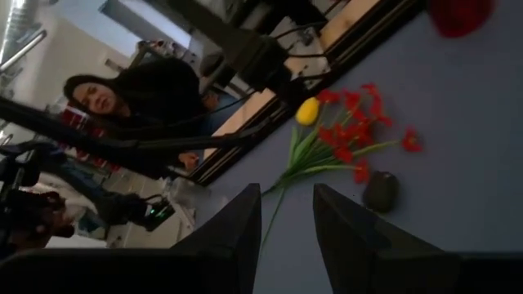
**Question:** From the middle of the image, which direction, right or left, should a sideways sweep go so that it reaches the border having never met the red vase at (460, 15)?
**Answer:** left

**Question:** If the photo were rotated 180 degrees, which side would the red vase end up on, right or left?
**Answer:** left

